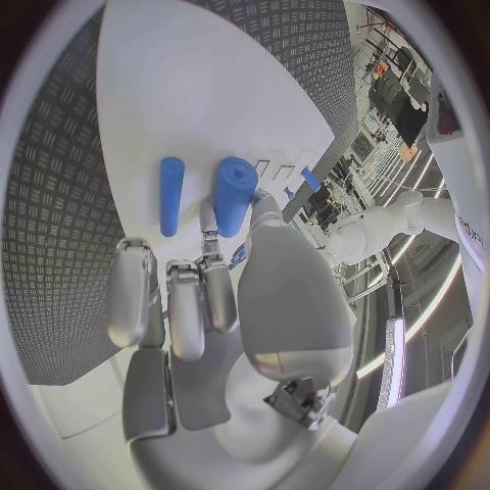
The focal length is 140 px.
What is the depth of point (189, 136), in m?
0.072
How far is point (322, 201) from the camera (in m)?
1.633
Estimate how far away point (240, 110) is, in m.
0.080
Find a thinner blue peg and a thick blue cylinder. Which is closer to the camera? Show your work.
Thinner blue peg: at (170, 195), depth ≈ 7.6 cm
Thick blue cylinder: at (233, 195), depth ≈ 10.3 cm
Compare the depths: 7.6 < 10.3
Closer: thinner blue peg
